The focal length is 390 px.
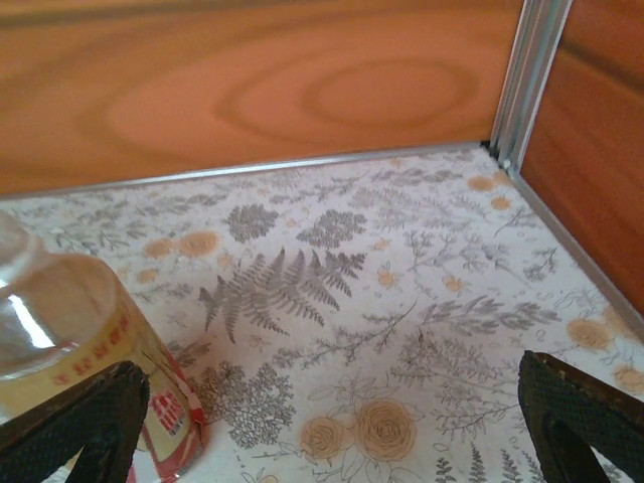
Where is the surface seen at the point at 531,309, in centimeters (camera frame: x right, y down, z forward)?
(16.8, 5.2, 31.4)

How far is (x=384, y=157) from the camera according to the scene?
0.500 m

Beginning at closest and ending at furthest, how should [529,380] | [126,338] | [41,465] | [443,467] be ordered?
[41,465] → [529,380] → [126,338] → [443,467]

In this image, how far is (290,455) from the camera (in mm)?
244

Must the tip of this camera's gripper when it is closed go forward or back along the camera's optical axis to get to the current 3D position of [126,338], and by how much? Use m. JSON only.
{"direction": "forward", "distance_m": 0.075}

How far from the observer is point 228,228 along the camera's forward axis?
1.348 feet

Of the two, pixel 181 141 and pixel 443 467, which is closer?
pixel 443 467

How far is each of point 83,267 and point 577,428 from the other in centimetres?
18.2

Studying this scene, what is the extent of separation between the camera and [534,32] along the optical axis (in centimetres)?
42.7

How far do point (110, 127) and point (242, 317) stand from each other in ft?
1.057

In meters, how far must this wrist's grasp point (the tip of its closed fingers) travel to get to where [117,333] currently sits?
0.114

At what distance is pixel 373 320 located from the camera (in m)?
0.316

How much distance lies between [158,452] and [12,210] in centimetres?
40.5

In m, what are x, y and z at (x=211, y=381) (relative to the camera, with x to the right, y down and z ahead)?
(-0.081, 0.099, 0.284)

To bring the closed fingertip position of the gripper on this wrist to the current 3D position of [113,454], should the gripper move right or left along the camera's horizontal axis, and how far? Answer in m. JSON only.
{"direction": "left", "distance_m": 0.047}

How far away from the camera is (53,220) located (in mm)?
440

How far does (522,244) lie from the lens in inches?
14.59

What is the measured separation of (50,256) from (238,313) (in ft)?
0.608

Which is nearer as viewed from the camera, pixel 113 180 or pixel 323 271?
pixel 323 271

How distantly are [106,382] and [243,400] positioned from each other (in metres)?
0.209

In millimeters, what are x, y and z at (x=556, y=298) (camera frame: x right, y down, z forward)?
(193, 44, 322)

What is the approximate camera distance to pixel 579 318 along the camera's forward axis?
0.305 meters

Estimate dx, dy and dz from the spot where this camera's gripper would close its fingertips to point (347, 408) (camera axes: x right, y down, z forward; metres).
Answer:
(0.014, 0.078, 0.169)

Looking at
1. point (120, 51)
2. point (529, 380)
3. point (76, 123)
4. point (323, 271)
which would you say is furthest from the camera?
point (76, 123)

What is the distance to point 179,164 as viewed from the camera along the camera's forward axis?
1.710ft

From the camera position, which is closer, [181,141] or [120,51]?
[120,51]

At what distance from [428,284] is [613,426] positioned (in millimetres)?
279
